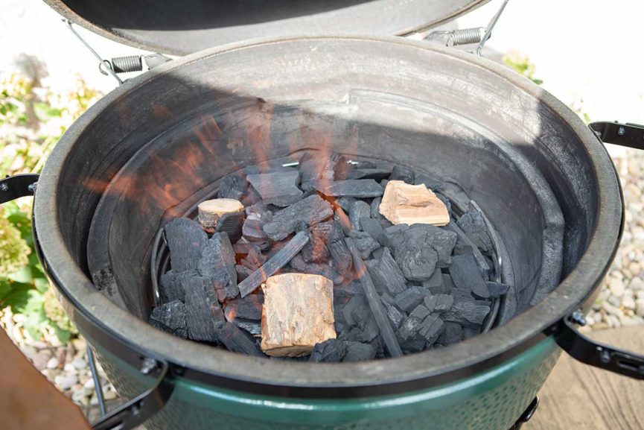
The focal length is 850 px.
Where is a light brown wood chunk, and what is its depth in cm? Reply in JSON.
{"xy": [296, 314], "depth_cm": 92.1}
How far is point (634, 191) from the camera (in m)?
1.528
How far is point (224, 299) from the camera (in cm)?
97.7
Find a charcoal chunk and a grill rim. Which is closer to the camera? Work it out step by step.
Charcoal chunk: at (298, 217), depth ~ 104.4 cm
Grill rim: at (320, 375), depth ~ 70.7 cm
Depths: 70.7 < 104.4
Closer: grill rim
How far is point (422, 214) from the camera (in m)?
1.044
